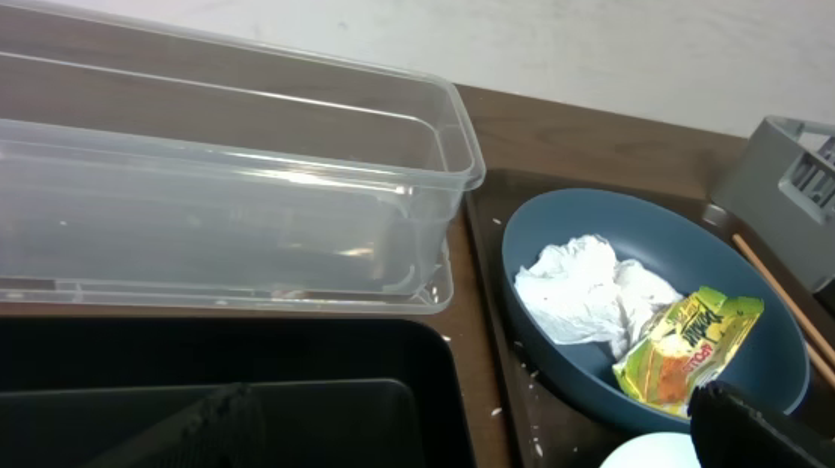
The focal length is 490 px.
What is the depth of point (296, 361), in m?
0.243
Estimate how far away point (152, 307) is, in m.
0.261
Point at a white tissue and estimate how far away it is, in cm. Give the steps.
Location: (593, 297)
Edges: (546, 248), (637, 338)
Span in pixels = sqrt((637 - 546)^2 + (338 - 248)^2) = 128 px
True span: about 8.8 cm
Depth = focal length * true span / span in pixels = 490 * 8.8 / 128 = 33.7 cm
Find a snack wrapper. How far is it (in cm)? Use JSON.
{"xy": [697, 333], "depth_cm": 32.5}
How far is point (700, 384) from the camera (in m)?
0.284
